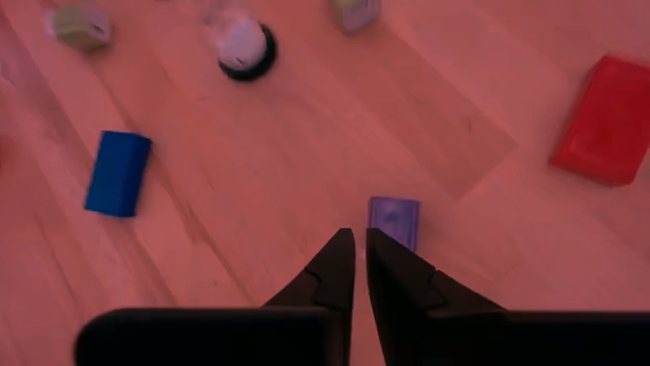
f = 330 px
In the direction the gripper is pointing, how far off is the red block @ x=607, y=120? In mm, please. About 71 millimetres.
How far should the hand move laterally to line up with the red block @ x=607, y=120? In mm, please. Roughly 132 millimetres right for the red block @ x=607, y=120.
